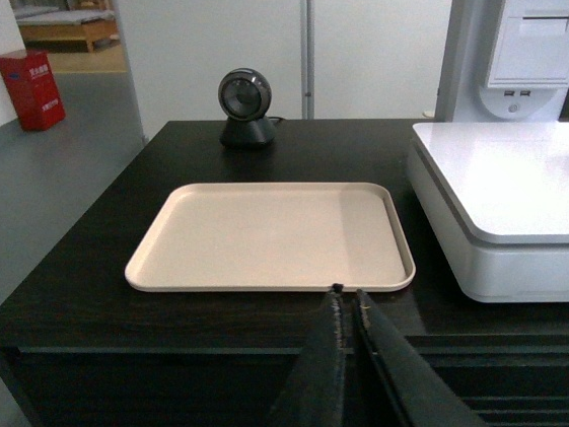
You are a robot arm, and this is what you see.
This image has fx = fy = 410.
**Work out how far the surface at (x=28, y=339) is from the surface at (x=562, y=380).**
50.2 centimetres

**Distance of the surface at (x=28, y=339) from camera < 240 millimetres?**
no

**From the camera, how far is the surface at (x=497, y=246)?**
34.1 centimetres

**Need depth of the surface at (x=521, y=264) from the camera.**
34.1 centimetres

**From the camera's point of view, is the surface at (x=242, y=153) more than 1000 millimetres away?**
no

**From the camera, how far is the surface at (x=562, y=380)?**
37.0 centimetres

